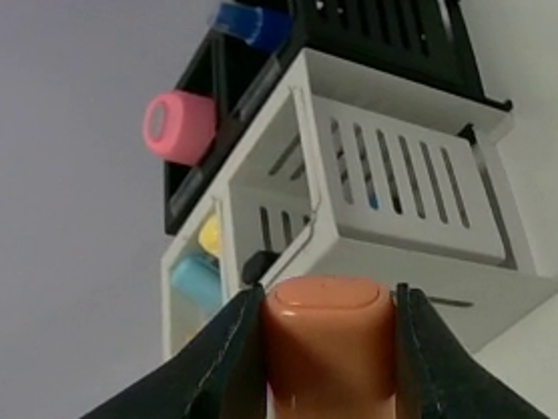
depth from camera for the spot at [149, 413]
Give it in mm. The camera is 91 millimetres from the spot at [149, 413].
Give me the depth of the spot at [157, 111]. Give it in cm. Close to 47.4 centimetres.
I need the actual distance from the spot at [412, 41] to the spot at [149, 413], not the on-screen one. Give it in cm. Around 36.3 centimetres.
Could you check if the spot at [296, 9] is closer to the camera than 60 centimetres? yes
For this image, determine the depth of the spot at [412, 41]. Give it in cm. Looks like 42.4 centimetres.
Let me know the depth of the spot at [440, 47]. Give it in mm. About 435 millimetres from the camera.
